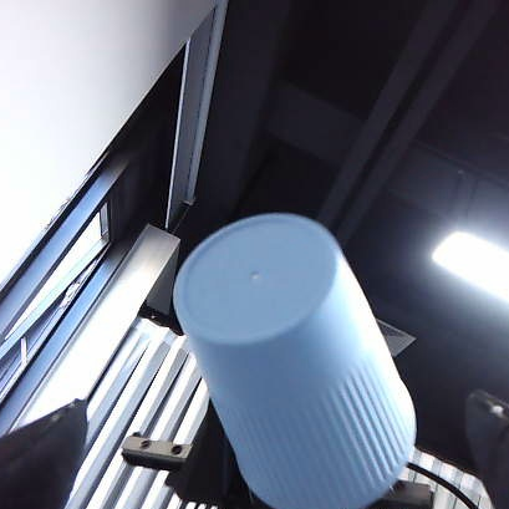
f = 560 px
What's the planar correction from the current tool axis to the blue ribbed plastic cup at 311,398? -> 0.012 m right, 0.031 m down
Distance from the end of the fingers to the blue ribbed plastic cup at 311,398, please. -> 0.068 m
